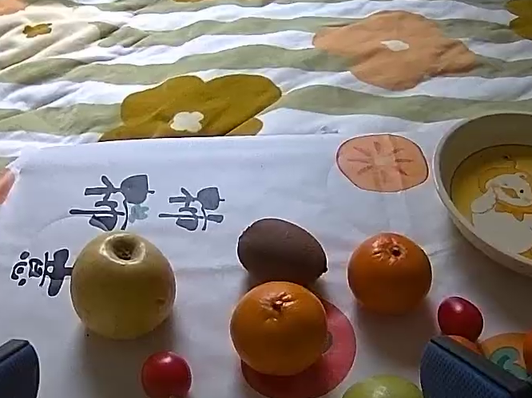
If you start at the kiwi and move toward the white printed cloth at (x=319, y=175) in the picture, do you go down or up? up
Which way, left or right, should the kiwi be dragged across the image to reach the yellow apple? left
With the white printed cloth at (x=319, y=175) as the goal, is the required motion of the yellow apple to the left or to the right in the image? right
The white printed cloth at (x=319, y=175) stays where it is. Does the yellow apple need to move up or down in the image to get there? up
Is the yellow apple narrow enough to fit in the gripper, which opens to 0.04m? no
